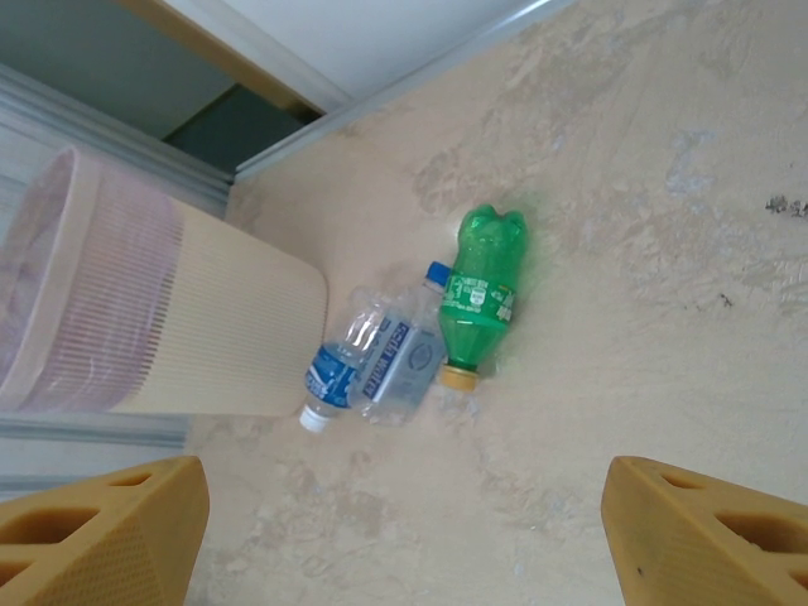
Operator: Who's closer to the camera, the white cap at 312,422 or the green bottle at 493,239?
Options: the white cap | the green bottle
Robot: the green bottle
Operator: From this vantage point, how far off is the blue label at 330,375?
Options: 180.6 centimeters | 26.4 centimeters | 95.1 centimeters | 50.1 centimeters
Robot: 50.1 centimeters
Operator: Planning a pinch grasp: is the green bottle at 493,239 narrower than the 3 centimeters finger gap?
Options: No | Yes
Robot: No
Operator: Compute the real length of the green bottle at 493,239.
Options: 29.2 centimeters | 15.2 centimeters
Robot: 15.2 centimeters
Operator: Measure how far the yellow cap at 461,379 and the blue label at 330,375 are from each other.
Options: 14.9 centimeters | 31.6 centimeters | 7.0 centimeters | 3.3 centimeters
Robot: 14.9 centimeters
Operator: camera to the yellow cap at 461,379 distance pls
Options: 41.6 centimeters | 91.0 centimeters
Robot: 41.6 centimeters
